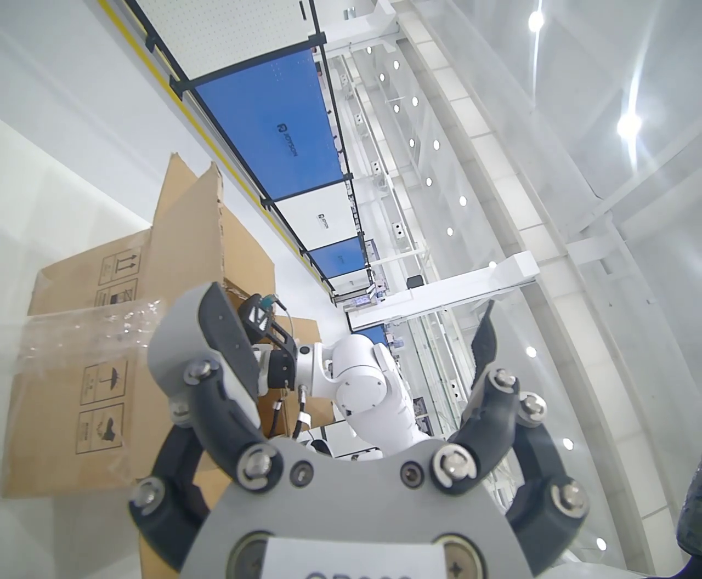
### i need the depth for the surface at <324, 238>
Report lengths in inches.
167.8 inches

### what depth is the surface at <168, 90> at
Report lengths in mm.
1752 millimeters

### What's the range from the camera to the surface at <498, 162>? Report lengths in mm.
6068 millimeters

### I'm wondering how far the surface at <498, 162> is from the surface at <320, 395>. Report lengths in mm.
7333 millimeters

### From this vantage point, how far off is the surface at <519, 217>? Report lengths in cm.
573.1 centimeters

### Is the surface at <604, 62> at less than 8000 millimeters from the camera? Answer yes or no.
Yes

